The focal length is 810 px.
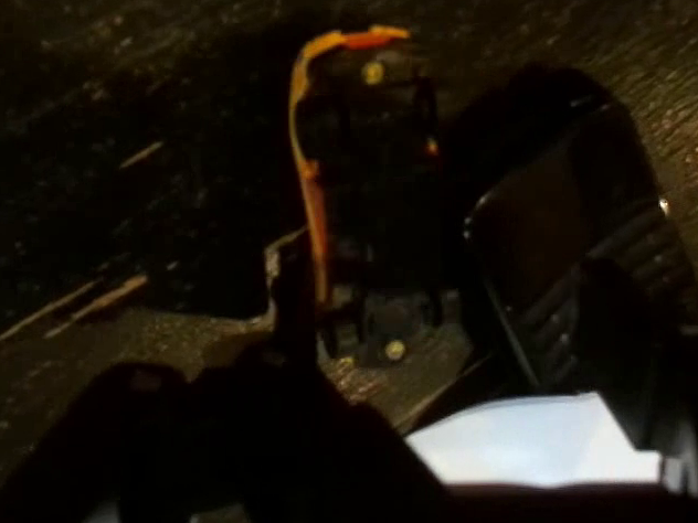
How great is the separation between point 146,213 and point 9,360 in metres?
0.040

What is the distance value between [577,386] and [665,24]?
0.095 m

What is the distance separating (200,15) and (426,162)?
5.4 centimetres

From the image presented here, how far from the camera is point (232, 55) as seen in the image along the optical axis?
162mm

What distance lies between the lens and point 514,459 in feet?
0.727

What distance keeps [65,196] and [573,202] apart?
110mm

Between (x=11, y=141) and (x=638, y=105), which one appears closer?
(x=11, y=141)

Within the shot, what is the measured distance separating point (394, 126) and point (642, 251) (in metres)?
0.077

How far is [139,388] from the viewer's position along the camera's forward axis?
0.372ft

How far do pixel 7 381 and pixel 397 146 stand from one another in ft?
0.296

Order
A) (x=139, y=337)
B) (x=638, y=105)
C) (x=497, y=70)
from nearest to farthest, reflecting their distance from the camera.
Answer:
(x=139, y=337), (x=497, y=70), (x=638, y=105)

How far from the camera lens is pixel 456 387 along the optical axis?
0.695 ft

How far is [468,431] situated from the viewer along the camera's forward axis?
0.214 metres

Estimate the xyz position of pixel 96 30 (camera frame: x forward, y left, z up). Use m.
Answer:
(0.149, 0.048, 0.044)

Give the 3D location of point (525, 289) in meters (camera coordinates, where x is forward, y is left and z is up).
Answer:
(0.185, -0.039, -0.006)

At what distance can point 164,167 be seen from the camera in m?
0.162

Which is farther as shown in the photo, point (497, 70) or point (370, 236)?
point (497, 70)

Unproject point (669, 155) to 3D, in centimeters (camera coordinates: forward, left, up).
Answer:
(22.3, -8.6, 2.9)

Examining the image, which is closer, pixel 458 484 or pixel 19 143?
pixel 19 143

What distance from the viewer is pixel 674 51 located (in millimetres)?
213

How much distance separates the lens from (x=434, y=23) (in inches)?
7.10

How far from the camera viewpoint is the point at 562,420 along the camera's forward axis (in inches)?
8.68

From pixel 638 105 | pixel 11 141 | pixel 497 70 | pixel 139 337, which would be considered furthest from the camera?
pixel 638 105
